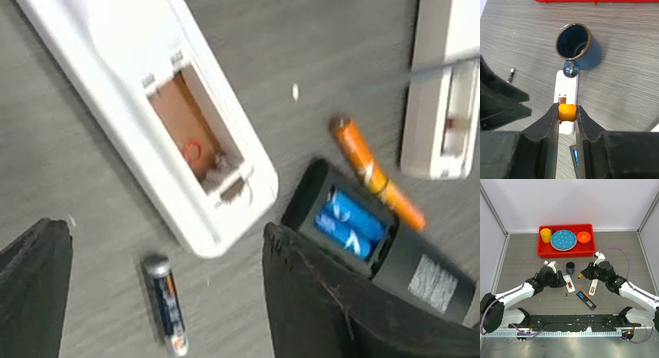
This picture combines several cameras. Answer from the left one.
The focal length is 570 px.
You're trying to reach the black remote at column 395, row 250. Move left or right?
right

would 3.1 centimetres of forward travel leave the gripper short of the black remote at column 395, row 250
yes

